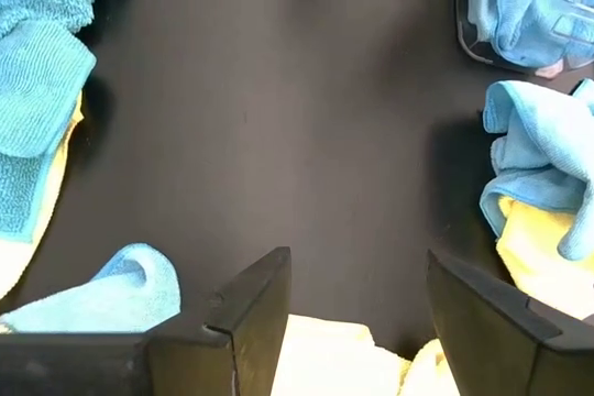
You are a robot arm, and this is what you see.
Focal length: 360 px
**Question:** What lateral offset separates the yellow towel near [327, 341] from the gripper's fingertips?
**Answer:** Left by 1.2 cm.

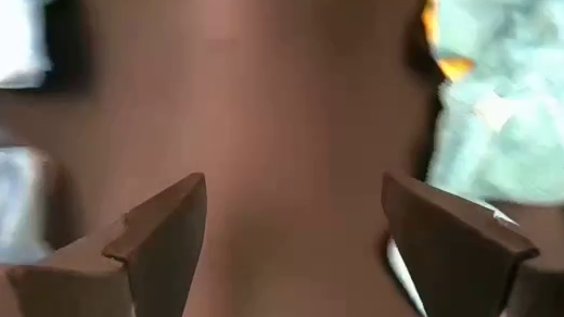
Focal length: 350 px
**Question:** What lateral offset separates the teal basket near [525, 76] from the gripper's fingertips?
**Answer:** Right by 19.9 cm.

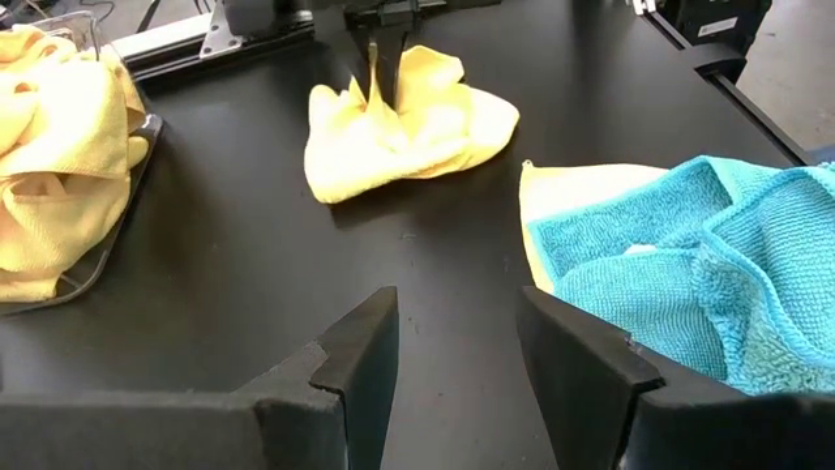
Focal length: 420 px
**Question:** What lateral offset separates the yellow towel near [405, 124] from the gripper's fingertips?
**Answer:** Left by 2.3 cm.

